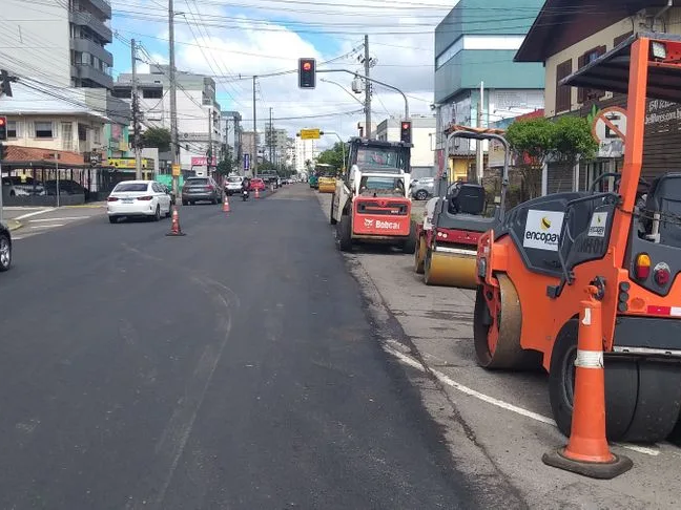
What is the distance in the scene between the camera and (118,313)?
10.6m

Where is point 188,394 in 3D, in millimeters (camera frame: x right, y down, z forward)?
(-1248, 1146, 6923)

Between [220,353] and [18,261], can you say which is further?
[18,261]

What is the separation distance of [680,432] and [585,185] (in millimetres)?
20316

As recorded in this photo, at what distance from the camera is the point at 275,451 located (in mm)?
5540

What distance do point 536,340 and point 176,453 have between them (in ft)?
10.2

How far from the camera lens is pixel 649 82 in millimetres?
6700

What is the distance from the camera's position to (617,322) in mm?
5412

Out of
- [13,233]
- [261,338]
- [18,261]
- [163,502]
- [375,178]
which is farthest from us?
[13,233]

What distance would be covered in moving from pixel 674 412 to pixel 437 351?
364cm

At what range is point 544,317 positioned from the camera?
6.73 m

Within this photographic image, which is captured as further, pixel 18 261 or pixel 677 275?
pixel 18 261

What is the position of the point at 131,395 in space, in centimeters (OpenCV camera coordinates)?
(-170, 114, 685)

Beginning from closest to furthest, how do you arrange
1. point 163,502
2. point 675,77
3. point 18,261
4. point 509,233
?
point 163,502, point 675,77, point 509,233, point 18,261

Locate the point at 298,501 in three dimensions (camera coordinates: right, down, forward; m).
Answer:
(-0.23, 1.39, 4.73)

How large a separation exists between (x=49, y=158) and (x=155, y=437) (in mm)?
44612

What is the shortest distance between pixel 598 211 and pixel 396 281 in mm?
8979

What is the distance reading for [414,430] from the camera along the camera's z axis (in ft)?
20.0

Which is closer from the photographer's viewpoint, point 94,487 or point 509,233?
point 94,487

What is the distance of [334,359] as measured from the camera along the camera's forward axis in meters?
8.32

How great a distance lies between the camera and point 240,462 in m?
5.33

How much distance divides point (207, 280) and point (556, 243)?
8229 mm

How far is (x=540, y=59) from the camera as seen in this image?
2922 cm
